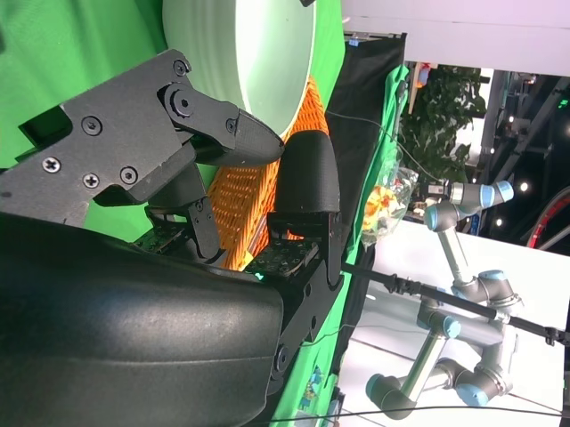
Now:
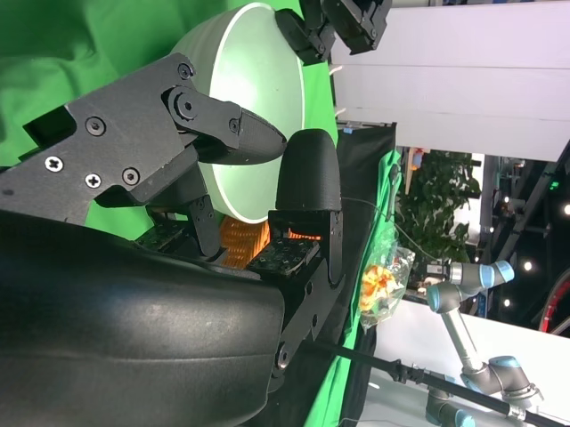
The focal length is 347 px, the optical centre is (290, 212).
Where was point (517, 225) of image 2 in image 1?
[519, 146]
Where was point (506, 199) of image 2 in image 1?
[511, 119]
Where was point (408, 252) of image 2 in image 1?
[411, 172]
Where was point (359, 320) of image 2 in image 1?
[360, 239]
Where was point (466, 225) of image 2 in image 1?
[467, 146]
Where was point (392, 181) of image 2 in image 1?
[398, 99]
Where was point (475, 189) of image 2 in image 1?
[480, 107]
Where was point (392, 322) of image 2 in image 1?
[391, 239]
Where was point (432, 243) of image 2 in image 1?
[432, 164]
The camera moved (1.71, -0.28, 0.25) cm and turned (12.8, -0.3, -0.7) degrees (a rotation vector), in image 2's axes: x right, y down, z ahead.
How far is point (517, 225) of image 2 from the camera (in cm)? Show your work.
Match in image 1: (519, 146)
Lens distortion: small
Corrected for the turn = (519, 146) rotated by (-12.8, 0.3, 0.7) degrees = (518, 227)
Disparity in y = 227 - 225 = 2 px, too small to triangulate
Depth by eye ≈ 613.7 cm
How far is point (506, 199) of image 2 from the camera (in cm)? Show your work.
Match in image 1: (511, 119)
Lens distortion: small
Corrected for the turn = (511, 119) rotated by (-12.8, 0.3, 0.7) degrees = (507, 201)
Disparity in y = 201 - 199 = 2 px, too small to triangulate
Depth by eye ≈ 618.2 cm
